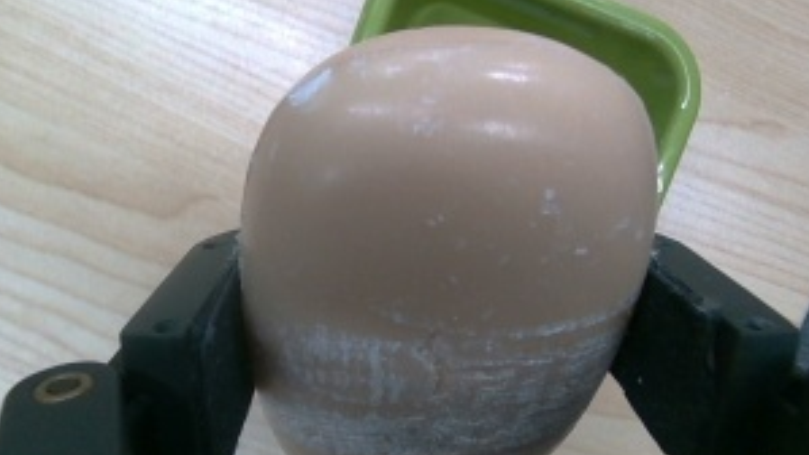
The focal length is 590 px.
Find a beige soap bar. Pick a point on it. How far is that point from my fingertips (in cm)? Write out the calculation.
Where the fingertips would meet: pixel (445, 296), depth ≈ 11.2 cm
Beige soap bar: pixel (450, 264), depth ≈ 7.4 cm
Forward = object depth - fingertip depth = 7.4 - 11.2 = -3.8 cm
Right of the fingertips ≈ -0.2 cm
Down from the fingertips ≈ -0.7 cm
Straight-line distance = √(forward² + right² + down²) = √((-3.8)² + (-0.2)² + (-0.7)²) = 3.9 cm
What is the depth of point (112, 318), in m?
0.191
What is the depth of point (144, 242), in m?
0.189
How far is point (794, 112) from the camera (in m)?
0.190
